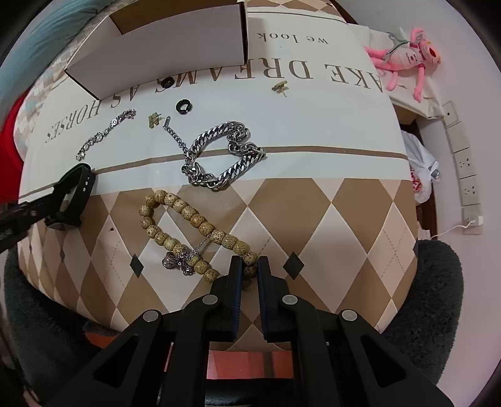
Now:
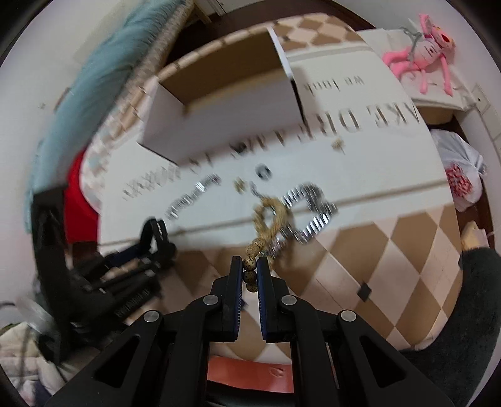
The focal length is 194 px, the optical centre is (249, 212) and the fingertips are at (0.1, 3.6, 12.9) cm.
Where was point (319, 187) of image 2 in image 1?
[247, 129]
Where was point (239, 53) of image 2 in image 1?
out of view
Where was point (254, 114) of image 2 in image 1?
[190, 41]
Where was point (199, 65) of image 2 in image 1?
[155, 0]
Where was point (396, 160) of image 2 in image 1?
[350, 117]
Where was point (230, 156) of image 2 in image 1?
[154, 90]
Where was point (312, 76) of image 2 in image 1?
[270, 27]
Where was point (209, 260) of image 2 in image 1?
[107, 209]
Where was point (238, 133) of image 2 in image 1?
[171, 69]
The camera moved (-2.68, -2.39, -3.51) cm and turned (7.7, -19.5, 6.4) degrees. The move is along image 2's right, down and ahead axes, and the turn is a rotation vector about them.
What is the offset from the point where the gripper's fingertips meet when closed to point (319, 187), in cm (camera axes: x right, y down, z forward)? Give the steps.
Same point in image 1: (247, 129)
Lens distortion: too large to triangulate
Estimated depth ≈ 17.3 cm
Right of the camera ≈ 6.7 cm
Down from the camera ≈ -2.4 cm
From the fingertips = (right, down, depth) − fingertips = (6.7, -2.4, 17.3) − (0.1, 3.6, 12.9) = (6.6, -6.0, 4.4) cm
Would the fingertips close on that exact spot? no
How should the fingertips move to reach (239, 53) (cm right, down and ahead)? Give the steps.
Same point in image 1: out of view, so can't triangulate
Estimated depth ≈ 19.1 cm
Right of the camera ≈ -1.3 cm
Down from the camera ≈ -21.2 cm
From the fingertips = (right, down, depth) − fingertips = (-1.3, -21.2, 19.1) − (0.1, 3.6, 12.9) = (-1.4, -24.8, 6.2) cm
Would the fingertips close on that exact spot? no
